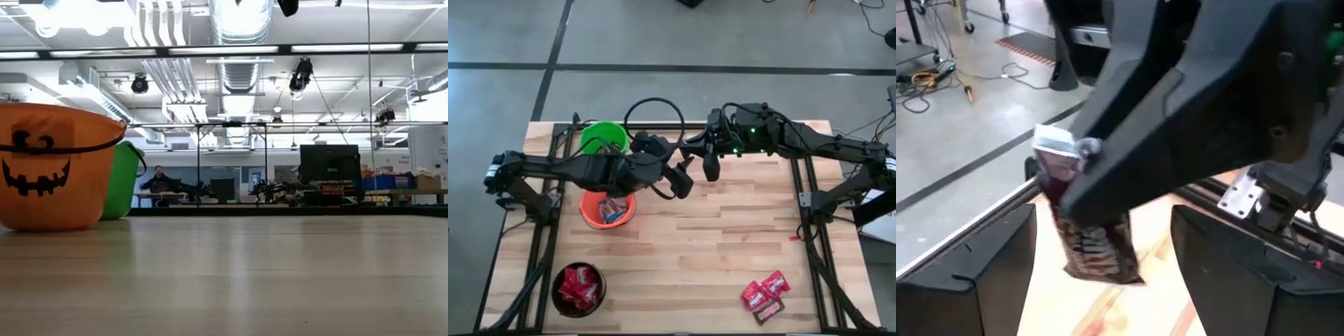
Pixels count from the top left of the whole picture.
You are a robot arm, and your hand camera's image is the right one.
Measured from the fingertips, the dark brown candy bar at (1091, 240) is 0.5 in away.
